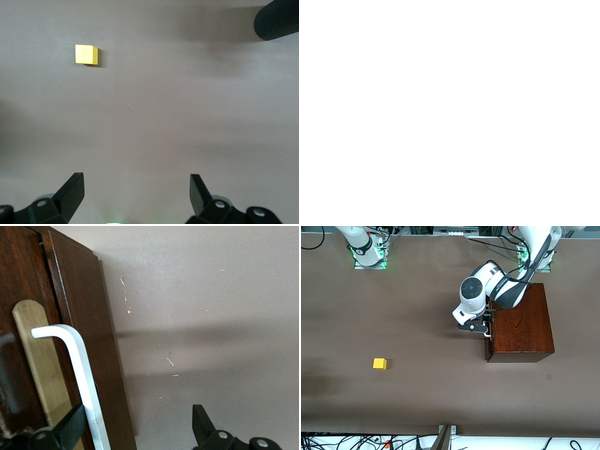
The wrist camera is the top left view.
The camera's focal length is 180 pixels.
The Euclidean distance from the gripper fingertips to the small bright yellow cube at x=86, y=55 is 17.2 inches.
